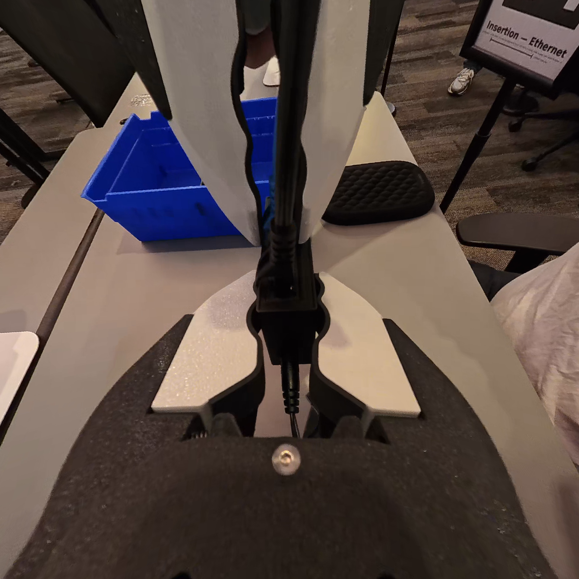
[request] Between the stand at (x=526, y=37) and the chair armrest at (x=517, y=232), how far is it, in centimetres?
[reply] 38.4 centimetres
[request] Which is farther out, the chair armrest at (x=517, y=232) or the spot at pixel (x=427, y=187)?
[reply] the chair armrest at (x=517, y=232)
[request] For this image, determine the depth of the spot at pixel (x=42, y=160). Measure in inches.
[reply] 76.0 inches
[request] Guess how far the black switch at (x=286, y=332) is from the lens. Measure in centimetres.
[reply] 10.1 centimetres
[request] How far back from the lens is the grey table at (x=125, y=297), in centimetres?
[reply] 35.2 centimetres
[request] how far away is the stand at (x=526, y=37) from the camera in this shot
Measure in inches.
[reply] 18.8 inches
